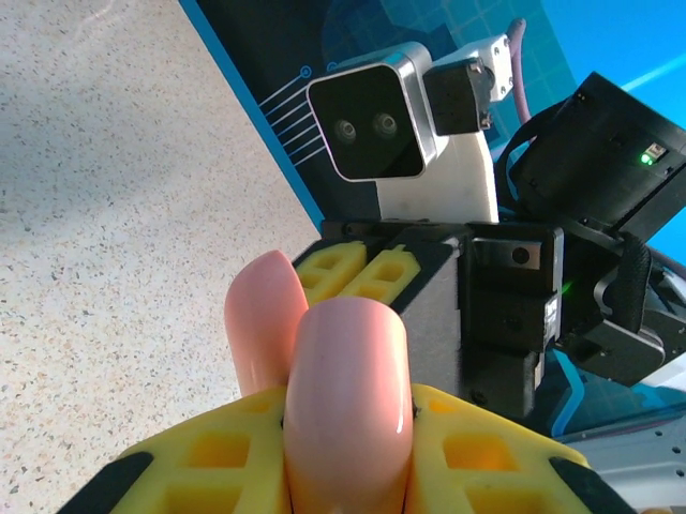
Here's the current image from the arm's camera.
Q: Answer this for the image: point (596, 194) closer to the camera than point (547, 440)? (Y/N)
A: N.
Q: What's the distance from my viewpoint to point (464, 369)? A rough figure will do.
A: 156 mm.
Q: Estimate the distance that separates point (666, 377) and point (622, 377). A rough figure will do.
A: 41 mm.
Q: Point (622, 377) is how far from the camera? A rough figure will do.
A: 217 mm.
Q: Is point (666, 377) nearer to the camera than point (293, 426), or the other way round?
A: Point (293, 426).
